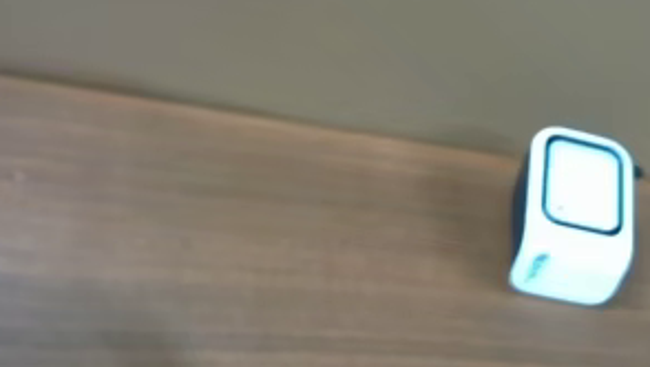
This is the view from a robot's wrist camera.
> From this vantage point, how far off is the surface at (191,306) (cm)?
~52.1 centimeters
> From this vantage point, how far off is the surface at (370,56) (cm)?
~61.7 centimeters
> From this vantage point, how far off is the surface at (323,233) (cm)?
~58.4 centimeters
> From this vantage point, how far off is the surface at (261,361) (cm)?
~49.6 centimeters
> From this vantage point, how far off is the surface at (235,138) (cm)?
~64.6 centimeters
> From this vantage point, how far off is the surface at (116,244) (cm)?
~55.1 centimeters
